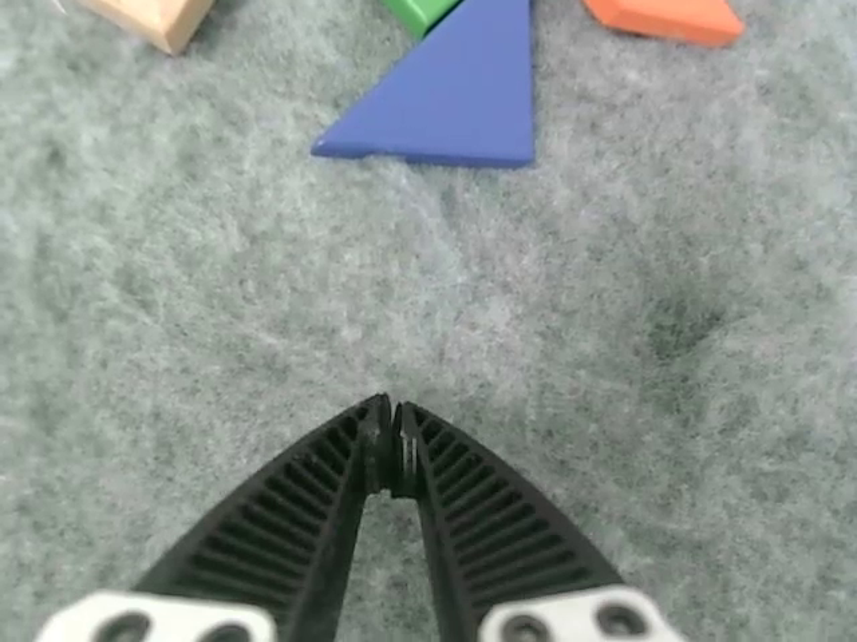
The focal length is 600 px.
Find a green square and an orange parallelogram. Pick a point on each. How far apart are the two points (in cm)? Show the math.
Green square: pixel (423, 20), depth ≈ 12.9 cm
Orange parallelogram: pixel (710, 23), depth ≈ 14.4 cm
Gap in the image plane ≈ 6.8 cm
Depth gap = 14.4 - 12.9 = 1.5 cm
Distance = √(gap in the image plane² + depth gap²) = √(6.8² + 1.5²) = 7.0 cm
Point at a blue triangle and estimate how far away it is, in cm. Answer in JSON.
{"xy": [453, 106], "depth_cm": 13.1}
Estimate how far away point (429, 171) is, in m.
0.138
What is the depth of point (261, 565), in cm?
8.4
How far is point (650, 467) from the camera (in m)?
0.144
